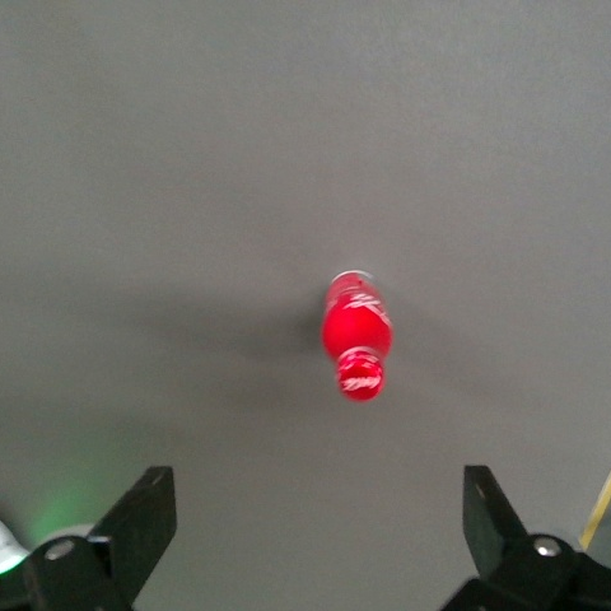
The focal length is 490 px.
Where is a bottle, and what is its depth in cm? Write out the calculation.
Position in the image: (357, 330)
Edges: (322, 335), (391, 335)
Apparent size = 391 − 322 = 69 px
Physical size ≈ 4.9 cm
Depth = focal length × physical size ÷ apparent size = 490 × 4.9 ÷ 69 = 34.8 cm
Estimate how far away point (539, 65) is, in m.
0.392
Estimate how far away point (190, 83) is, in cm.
39.2
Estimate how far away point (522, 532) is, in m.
0.104
